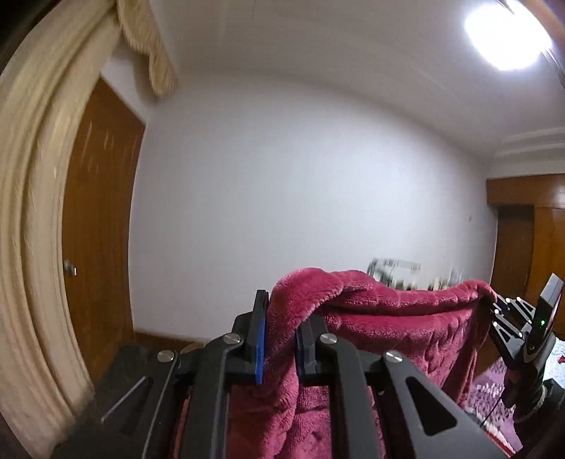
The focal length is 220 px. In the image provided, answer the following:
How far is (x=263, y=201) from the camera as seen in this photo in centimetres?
173.4

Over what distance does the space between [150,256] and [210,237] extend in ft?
1.964

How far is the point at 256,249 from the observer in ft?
5.735

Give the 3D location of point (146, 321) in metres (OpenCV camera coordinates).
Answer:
(-1.296, 0.797, 1.696)

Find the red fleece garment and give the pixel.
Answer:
[388,318]

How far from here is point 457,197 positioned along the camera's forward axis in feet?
6.478

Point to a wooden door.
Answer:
(102, 219)

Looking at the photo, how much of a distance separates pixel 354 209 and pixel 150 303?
2.033 meters

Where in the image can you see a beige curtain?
[39, 198]

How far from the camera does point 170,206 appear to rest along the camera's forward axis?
1.655 metres

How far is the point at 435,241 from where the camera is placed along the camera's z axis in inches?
76.87

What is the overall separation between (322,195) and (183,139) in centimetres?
131.8

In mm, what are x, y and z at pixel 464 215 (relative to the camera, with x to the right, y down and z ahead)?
(2312, -287, 2005)

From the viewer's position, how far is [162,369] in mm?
60

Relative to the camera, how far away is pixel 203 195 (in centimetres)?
168.0

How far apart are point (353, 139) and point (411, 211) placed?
0.910 metres

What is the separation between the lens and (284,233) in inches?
69.53
